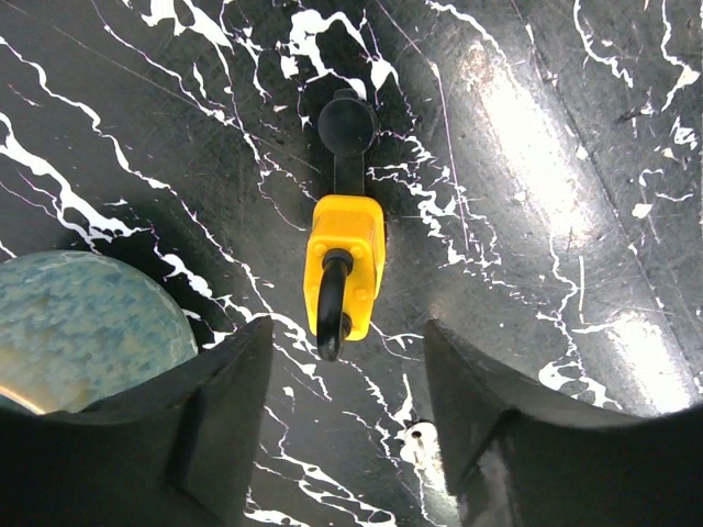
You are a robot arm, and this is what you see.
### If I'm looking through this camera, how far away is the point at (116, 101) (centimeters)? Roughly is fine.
17

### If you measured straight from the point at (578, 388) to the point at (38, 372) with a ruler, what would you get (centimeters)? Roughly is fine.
23

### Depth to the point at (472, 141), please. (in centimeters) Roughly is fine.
17

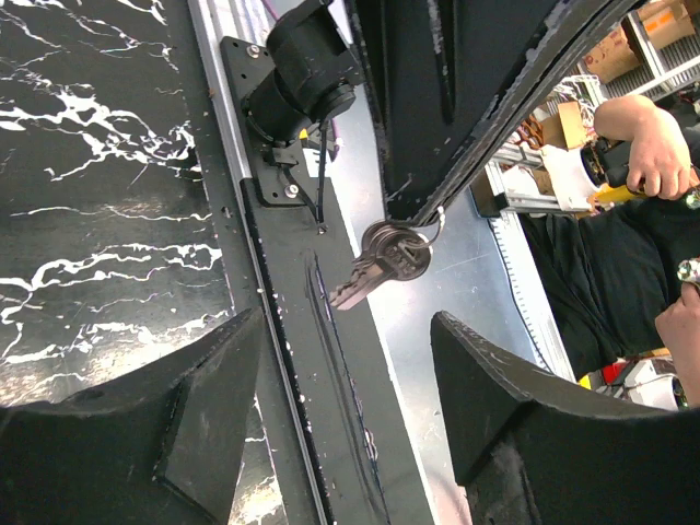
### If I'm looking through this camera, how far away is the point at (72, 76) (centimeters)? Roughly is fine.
35

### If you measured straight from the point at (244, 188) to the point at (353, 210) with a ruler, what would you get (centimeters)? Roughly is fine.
15

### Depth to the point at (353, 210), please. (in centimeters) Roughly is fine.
52

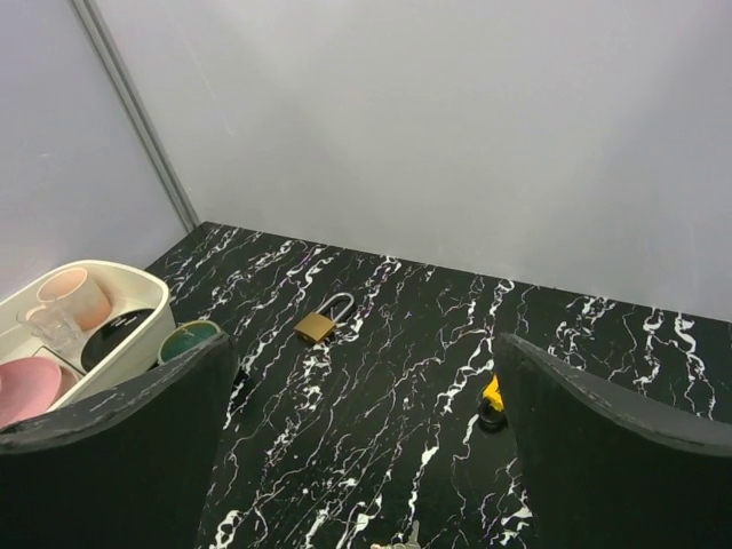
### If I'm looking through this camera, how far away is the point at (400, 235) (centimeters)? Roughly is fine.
81

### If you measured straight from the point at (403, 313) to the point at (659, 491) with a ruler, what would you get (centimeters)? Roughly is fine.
68

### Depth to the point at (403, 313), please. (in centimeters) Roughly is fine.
74

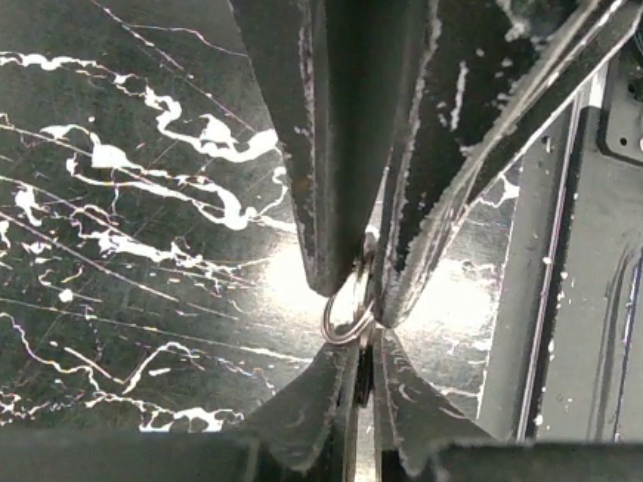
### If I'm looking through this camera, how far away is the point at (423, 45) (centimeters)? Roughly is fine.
7

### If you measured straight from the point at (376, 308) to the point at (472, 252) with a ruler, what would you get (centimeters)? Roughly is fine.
27

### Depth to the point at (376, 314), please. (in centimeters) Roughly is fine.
12

